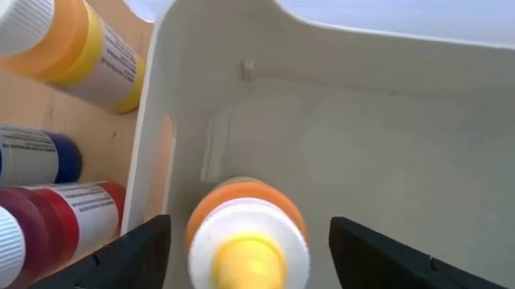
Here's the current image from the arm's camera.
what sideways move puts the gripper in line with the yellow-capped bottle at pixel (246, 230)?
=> left by 0.003m
